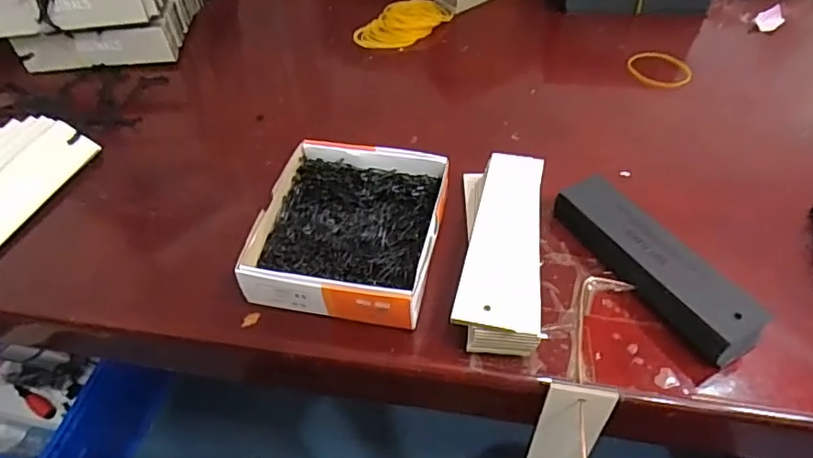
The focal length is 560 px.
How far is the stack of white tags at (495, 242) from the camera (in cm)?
32.3
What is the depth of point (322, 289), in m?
0.319
